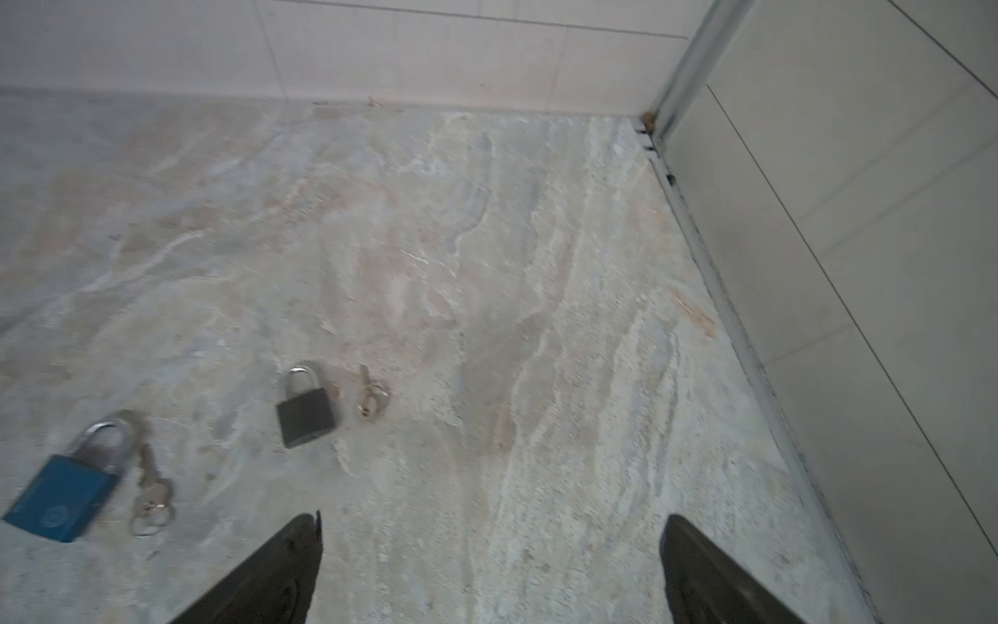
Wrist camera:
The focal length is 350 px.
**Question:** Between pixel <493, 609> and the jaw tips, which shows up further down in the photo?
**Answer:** pixel <493, 609>

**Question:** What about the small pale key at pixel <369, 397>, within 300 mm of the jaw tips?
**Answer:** yes

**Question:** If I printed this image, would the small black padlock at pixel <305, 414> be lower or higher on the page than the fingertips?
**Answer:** higher

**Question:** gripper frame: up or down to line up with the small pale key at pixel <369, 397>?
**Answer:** down

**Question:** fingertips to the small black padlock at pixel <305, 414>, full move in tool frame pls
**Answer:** left: 114 mm; down: 60 mm; forward: 127 mm

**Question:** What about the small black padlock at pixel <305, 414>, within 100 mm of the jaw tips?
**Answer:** no

